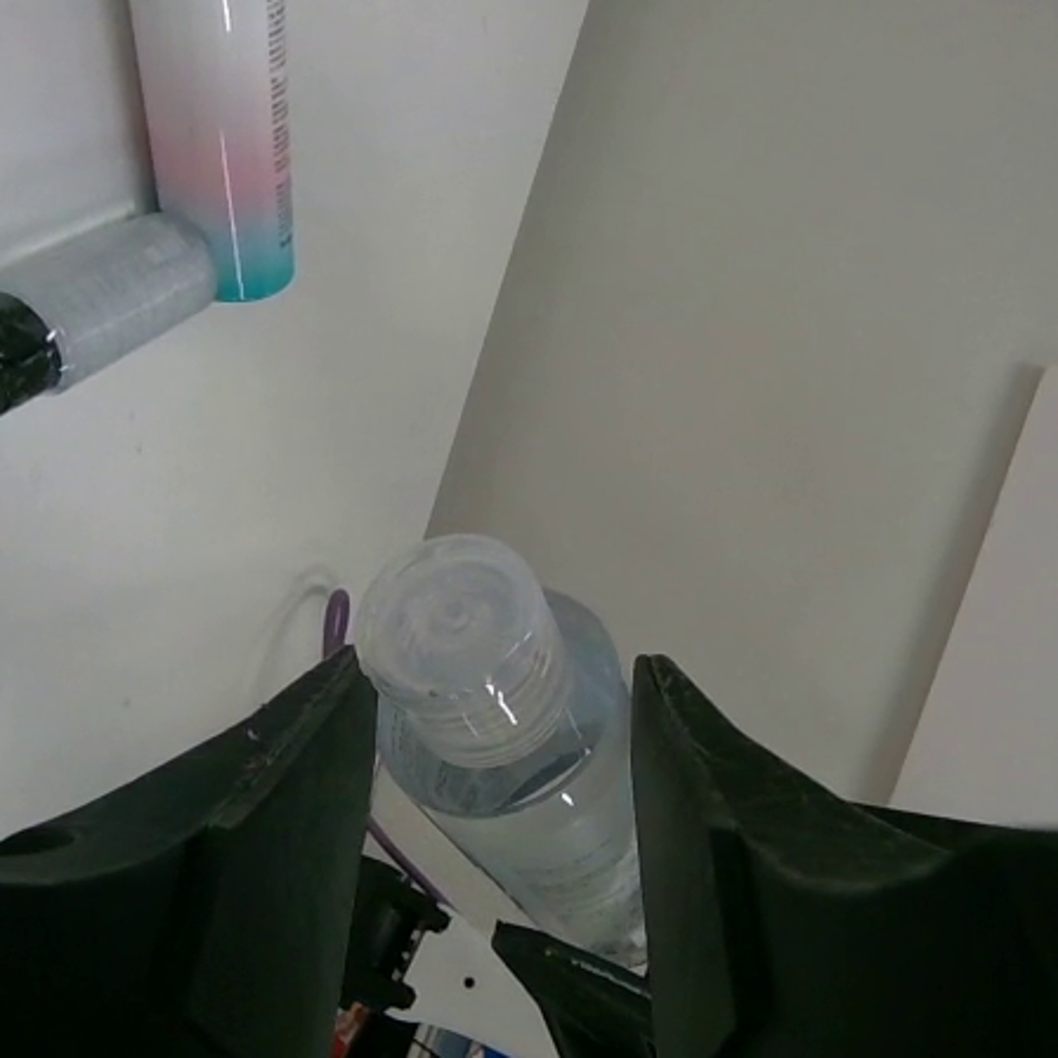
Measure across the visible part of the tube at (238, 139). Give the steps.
Physical size ≈ 4.3 cm
Opposite edges: (150, 143), (290, 137)
Size in pixels = √((290 - 150)² + (143 - 137)²) = 140 px
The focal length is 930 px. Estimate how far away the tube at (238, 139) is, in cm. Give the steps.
Distance from the camera = focal length × physical size / size in pixels = 930 × 4.3 / 140 = 28.6 cm
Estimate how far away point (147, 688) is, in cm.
43.2
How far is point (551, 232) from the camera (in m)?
0.78
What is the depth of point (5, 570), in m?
0.31
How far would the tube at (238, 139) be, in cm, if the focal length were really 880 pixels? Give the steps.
Distance from the camera = focal length × physical size / size in pixels = 880 × 4.3 / 140 = 27.0 cm
